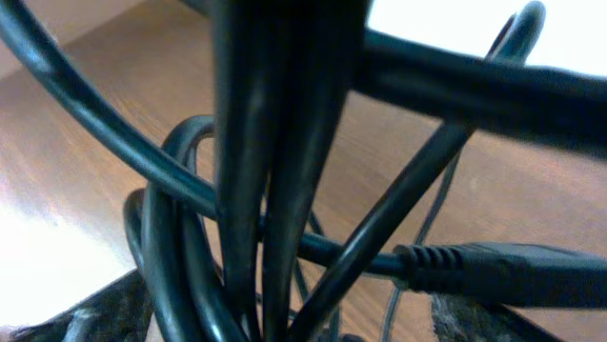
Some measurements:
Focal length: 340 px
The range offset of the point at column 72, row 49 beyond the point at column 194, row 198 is seventy centimetres.
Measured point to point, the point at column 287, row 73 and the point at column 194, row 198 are four centimetres apart.
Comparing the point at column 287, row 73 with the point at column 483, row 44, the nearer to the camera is the point at column 287, row 73.
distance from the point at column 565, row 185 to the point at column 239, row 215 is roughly forty-four centimetres
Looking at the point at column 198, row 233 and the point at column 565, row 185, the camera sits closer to the point at column 198, row 233.
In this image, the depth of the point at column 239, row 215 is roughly seven centimetres.
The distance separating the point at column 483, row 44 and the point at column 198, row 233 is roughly fifty-five centimetres.
